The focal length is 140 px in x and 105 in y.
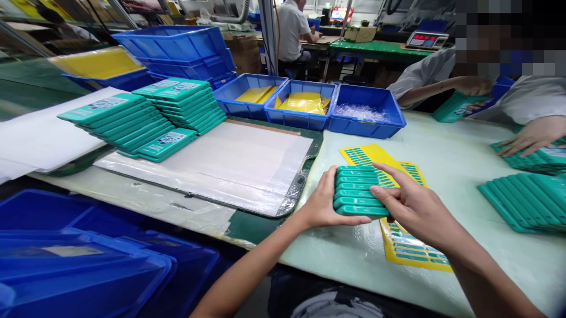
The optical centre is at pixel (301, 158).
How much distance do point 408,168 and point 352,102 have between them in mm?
504

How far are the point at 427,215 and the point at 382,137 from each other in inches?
17.22

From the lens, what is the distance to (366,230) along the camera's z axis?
0.313 metres

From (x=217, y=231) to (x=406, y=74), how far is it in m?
1.058

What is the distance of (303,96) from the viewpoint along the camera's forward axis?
72.6cm

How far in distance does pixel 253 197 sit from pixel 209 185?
122 millimetres

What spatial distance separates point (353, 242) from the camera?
0.293m

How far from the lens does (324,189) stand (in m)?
0.252

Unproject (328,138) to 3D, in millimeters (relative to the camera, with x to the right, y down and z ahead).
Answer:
(97, -95, 513)

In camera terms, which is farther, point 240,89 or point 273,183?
point 240,89

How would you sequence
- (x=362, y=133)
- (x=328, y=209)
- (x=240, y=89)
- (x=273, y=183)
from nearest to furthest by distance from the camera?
(x=328, y=209) → (x=273, y=183) → (x=362, y=133) → (x=240, y=89)

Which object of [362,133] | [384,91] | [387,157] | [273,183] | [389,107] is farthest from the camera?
[384,91]

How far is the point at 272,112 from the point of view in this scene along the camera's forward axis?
0.521 meters

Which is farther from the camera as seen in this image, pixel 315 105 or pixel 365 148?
pixel 315 105

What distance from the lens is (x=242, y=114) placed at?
23.47 inches

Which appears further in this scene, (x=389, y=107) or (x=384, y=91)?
(x=384, y=91)

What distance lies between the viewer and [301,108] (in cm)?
60.5

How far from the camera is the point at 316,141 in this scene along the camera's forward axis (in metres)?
0.488

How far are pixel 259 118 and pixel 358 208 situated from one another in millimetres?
560

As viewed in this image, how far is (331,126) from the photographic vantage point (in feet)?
1.707

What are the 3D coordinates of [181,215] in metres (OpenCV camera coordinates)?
(-0.282, 0.179, 0.333)

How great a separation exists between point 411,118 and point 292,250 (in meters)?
0.820

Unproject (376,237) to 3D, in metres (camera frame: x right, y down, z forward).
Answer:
(0.161, 0.225, 0.303)
